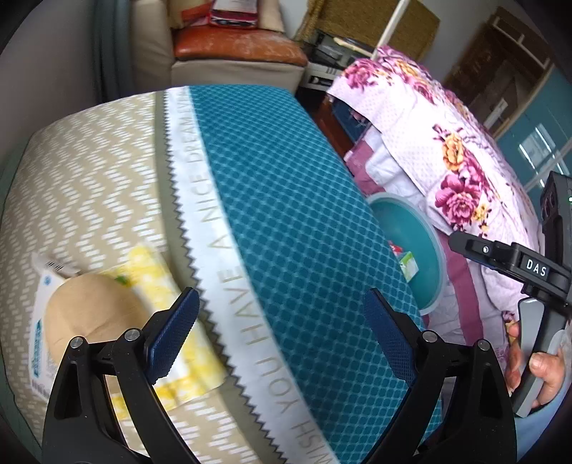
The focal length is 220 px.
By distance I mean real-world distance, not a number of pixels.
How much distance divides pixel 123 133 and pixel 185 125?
93 mm

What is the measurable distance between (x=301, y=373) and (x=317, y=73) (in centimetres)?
154.9

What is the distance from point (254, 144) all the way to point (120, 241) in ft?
0.655

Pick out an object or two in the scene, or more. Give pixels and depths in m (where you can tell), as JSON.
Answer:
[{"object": "barcode", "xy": [55, 266]}, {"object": "yellow-and-white wrapper", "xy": [154, 271], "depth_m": 0.153}, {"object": "mattress", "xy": [107, 161], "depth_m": 0.200}]

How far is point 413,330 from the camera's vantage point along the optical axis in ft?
0.230

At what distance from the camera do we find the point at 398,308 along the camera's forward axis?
0.714ft

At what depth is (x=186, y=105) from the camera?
0.279 meters

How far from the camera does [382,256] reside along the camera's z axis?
244 mm

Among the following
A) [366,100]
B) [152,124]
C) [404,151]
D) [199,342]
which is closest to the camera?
[199,342]

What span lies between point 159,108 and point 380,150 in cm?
53.3

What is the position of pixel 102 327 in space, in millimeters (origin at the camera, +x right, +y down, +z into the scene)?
(-122, 65, 103)

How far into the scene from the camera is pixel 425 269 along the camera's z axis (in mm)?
398

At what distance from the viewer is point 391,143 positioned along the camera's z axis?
19.38 inches

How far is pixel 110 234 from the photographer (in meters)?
0.169

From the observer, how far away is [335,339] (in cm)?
18.5

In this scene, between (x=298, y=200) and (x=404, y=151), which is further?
(x=404, y=151)

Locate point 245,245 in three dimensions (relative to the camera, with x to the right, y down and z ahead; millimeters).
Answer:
(-33, 13, 205)

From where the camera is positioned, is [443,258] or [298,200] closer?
[298,200]
